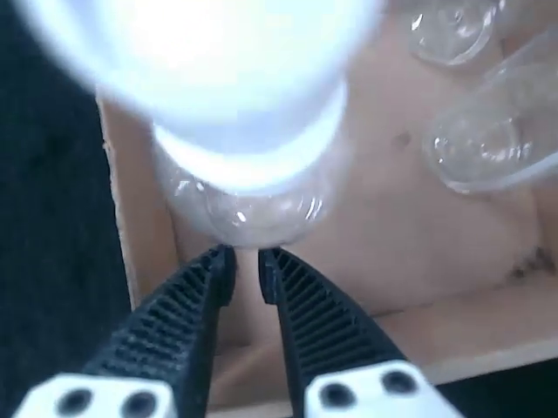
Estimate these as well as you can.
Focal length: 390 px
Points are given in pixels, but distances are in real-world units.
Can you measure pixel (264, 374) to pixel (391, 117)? ~11.0 centimetres
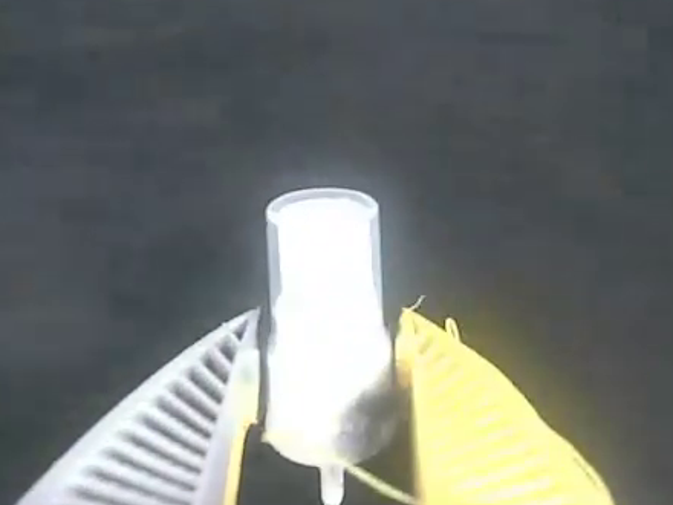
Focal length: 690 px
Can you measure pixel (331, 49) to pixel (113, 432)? ~8.5 centimetres
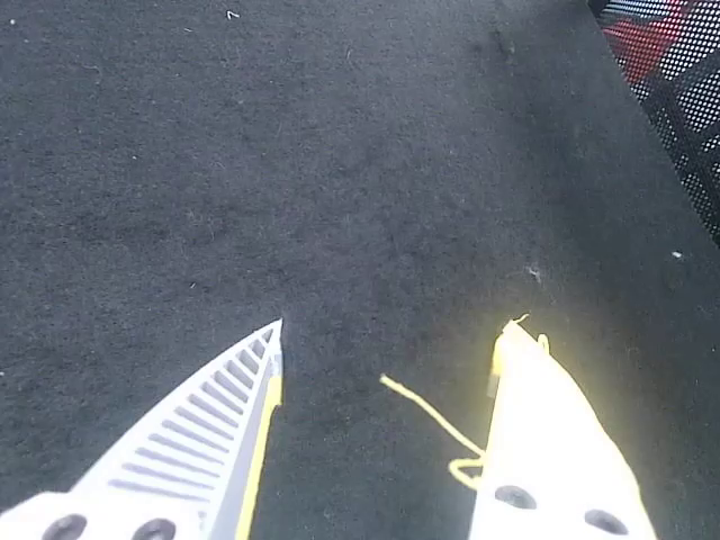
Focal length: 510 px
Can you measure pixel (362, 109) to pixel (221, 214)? ~11.0 centimetres
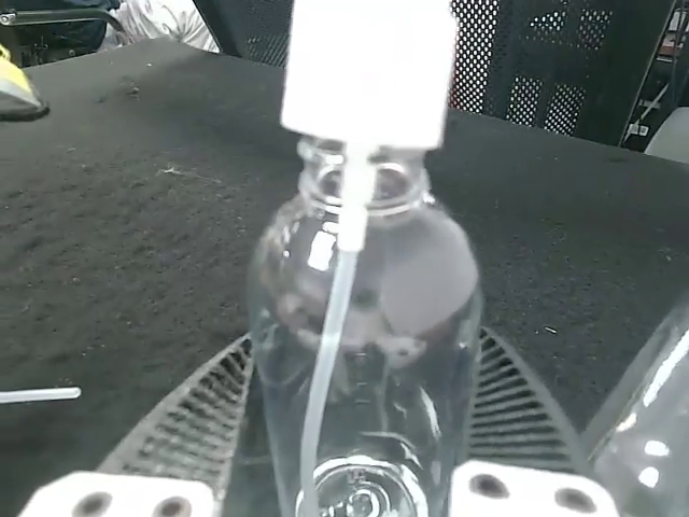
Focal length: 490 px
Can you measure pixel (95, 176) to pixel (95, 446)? ~17.3 centimetres
